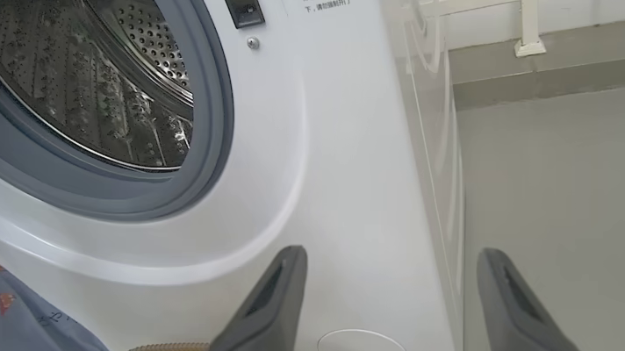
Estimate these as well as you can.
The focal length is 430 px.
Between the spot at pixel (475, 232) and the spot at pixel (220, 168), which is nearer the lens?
Looks like the spot at pixel (220, 168).
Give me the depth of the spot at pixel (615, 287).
Roughly 49.8 centimeters from the viewpoint.
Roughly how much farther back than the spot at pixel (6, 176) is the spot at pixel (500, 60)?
By about 47.2 centimeters.
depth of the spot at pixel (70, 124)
Approximately 56.6 centimeters.
